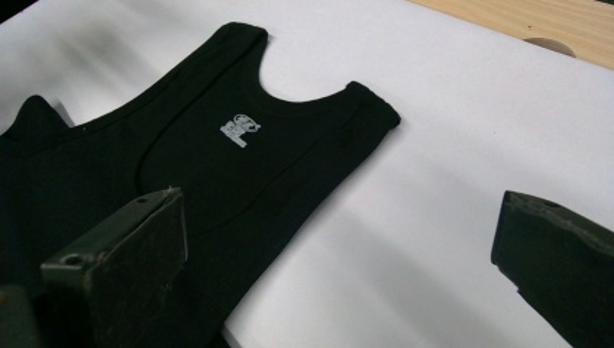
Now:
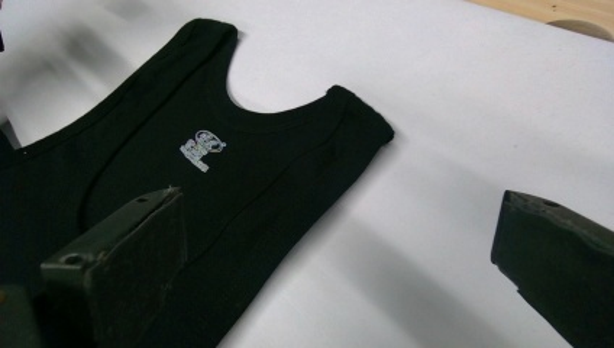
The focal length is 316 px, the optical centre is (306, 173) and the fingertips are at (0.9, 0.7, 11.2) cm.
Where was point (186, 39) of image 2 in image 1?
[221, 40]
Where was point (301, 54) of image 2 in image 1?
[323, 55]
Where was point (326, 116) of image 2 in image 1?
[345, 106]
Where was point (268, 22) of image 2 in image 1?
[294, 28]
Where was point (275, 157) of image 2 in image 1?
[303, 136]
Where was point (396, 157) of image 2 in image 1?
[401, 138]
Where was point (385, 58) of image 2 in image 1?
[394, 61]
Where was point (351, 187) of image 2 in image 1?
[362, 163]
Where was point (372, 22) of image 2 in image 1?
[383, 31]
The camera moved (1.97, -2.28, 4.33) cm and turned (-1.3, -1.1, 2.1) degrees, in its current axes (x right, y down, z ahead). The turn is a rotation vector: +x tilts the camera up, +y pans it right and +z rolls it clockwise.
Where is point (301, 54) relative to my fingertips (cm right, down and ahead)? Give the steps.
Match in image 1: (323, 55)
Lens distortion: small
Corrected for the turn = (323, 55) rotated by (1.3, 1.1, -2.1) degrees = (325, 46)
Parallax in x = 325 - 301 = 24 px
Pixels from centre = 325 - 306 = 19 px
Depth = (focal length * move right - pixels from centre * move ahead) / parallax = (316 * 1.97 - 19 * 4.33) / 24 = (622.52 - 82.27) / 24 = 540.25 / 24 = 22.5 cm
Right of the camera = (x - centre x) * depth / focal length = (301 - 306) * 22.5 / 316 = -0.4 cm
Down from the camera = (y - centre y) * depth / focal length = (54 - 173) * 22.5 / 316 = -8.5 cm
Offset = (right, down, depth) - fingertips = (-0.4, -8.5, 22.5) - (0.9, 0.7, 11.2) = (-1.3, -9.2, 11.3) cm
Between the fingers? no
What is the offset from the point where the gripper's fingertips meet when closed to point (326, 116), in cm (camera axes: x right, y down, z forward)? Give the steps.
Match in image 1: (345, 106)
Lens distortion: small
Corrected for the turn = (345, 106) rotated by (1.3, 1.1, -2.1) degrees = (349, 97)
Parallax in x = 349 - 326 = 23 px
Pixels from centre = 349 - 306 = 43 px
Depth = (focal length * move right - pixels from centre * move ahead) / parallax = (316 * 1.97 - 43 * 4.33) / 23 = (622.52 - 186.19) / 23 = 436.33 / 23 = 19.0 cm
Right of the camera = (x - centre x) * depth / focal length = (326 - 306) * 19.0 / 316 = 1.2 cm
Down from the camera = (y - centre y) * depth / focal length = (116 - 173) * 19.0 / 316 = -3.4 cm
Offset = (right, down, depth) - fingertips = (1.2, -3.4, 19.0) - (0.9, 0.7, 11.2) = (0.3, -4.1, 7.8) cm
Between the fingers? no
